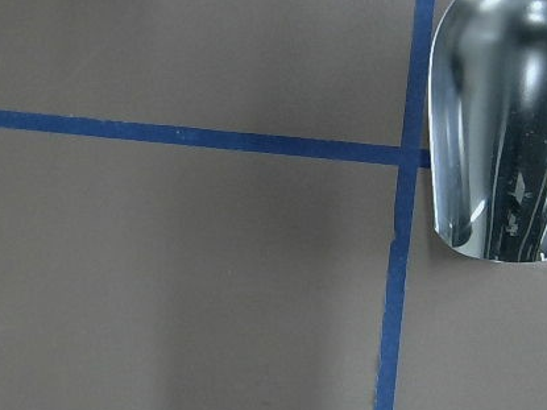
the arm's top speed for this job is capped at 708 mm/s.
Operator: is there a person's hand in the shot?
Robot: no, there's no hand in view.
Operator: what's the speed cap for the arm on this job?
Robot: 708 mm/s
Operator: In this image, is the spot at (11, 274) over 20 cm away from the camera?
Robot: Yes
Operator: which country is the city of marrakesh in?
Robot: morocco
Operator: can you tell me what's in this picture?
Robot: a shiny, curved metal piece sits at the right edge over a plain grayish surface marked with crossing blue lines.
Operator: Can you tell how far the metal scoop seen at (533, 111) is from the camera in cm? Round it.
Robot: 28 cm
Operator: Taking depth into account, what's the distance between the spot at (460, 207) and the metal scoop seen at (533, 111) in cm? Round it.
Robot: 6 cm
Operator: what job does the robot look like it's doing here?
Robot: it's hard to tell, since only a shiny metal piece over a taped surface is in view.
